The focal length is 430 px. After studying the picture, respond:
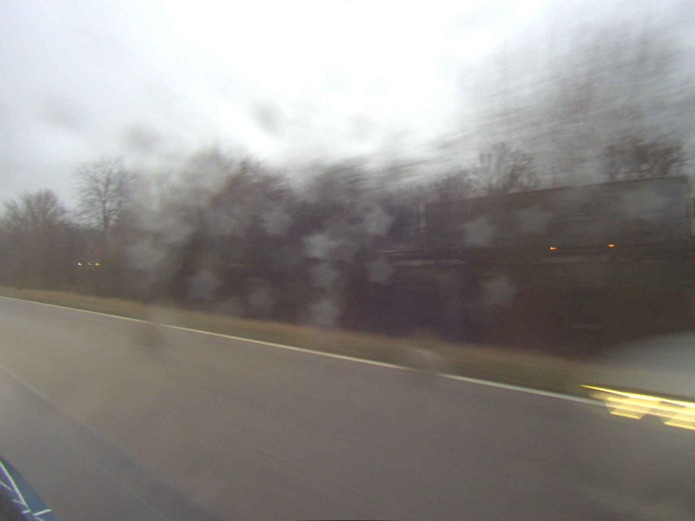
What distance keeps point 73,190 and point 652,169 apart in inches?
1717

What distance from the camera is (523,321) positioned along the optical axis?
9.28 metres

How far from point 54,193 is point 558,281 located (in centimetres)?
6260

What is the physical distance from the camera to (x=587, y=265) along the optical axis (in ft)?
28.8

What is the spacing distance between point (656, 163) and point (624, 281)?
11.0 feet

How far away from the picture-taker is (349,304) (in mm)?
12302

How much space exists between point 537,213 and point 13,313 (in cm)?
1683

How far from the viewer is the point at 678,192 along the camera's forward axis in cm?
850

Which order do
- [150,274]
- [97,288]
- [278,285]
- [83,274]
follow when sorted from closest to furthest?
1. [278,285]
2. [150,274]
3. [97,288]
4. [83,274]

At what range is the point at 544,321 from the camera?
9.01 m

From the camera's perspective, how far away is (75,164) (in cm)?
3765

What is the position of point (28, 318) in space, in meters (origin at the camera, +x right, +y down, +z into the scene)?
(-9.86, 1.73, 13.51)

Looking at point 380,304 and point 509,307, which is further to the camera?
point 380,304

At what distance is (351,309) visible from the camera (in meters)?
12.3

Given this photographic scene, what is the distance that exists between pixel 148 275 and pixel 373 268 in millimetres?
14369

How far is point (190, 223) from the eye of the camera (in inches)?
782

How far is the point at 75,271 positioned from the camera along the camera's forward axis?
32629 mm

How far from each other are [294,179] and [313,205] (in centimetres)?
196

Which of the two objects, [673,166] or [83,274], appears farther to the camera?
[83,274]

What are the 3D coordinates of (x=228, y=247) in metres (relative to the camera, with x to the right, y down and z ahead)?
(-4.86, -0.51, 17.71)

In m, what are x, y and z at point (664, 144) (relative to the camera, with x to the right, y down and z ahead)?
(5.95, -2.11, 8.07)

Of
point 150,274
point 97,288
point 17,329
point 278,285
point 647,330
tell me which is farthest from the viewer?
point 97,288
